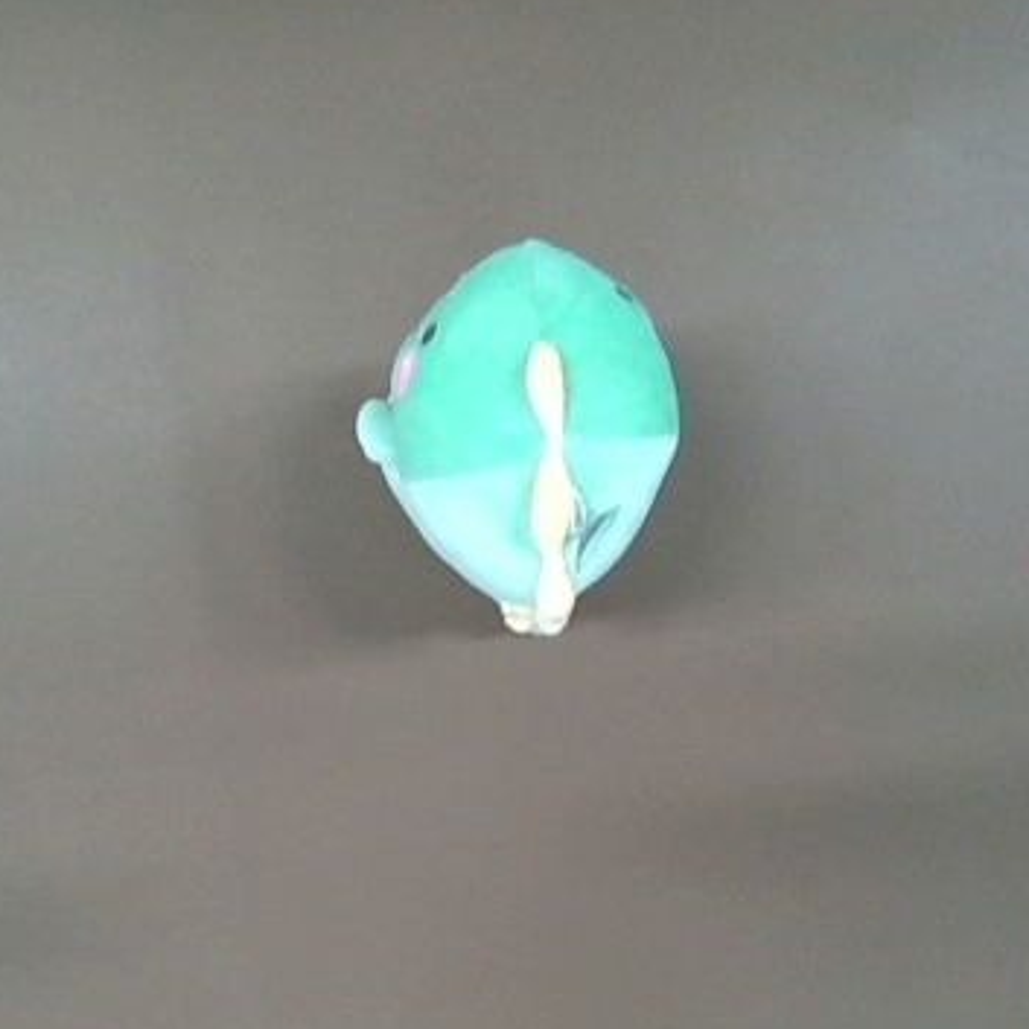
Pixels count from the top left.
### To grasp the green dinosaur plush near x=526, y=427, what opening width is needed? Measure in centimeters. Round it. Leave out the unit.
11

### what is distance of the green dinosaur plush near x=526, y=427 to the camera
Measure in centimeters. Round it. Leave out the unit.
37

